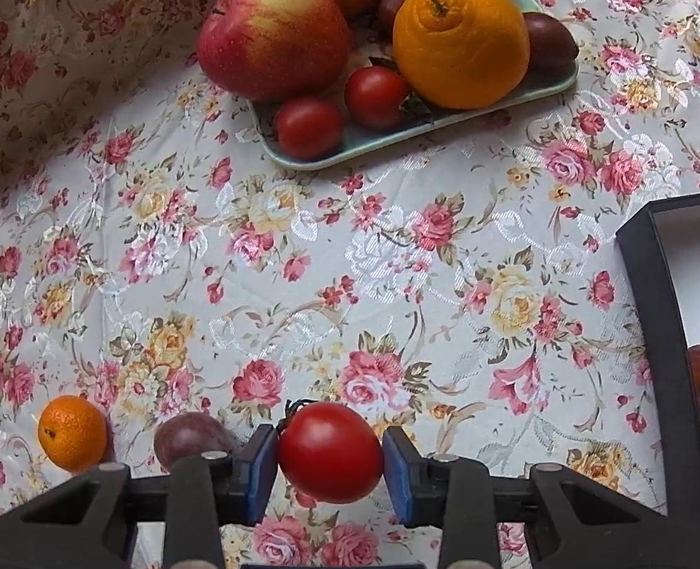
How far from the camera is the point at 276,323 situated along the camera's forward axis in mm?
221

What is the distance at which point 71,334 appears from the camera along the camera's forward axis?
0.781ft

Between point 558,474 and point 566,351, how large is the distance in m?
0.13

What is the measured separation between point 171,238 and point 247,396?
96mm

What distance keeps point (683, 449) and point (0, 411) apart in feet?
1.23

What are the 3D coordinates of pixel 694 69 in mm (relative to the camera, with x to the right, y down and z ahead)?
(221, -144, 220)

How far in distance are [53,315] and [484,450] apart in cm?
24.9

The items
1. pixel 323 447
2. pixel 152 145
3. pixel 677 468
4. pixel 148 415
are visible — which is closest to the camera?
pixel 323 447

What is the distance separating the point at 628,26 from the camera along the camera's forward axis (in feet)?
0.78

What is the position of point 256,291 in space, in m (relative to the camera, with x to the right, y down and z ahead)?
(-0.045, 0.003, 0.227)

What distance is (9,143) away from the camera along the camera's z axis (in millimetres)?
277

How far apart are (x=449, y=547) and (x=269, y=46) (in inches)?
7.97

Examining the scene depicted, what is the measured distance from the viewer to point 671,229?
7.59 inches

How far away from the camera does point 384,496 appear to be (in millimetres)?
193

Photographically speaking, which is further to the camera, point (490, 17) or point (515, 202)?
point (515, 202)

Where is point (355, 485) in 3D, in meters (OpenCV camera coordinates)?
(0.002, 0.056, 0.123)

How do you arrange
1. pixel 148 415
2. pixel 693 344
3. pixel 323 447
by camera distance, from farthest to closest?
pixel 148 415, pixel 693 344, pixel 323 447

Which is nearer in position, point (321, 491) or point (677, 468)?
point (321, 491)

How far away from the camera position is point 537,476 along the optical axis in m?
0.08

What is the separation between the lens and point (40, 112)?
26.7cm

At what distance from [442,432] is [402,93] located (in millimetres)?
159

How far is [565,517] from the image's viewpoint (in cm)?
6.5

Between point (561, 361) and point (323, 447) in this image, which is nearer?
point (323, 447)
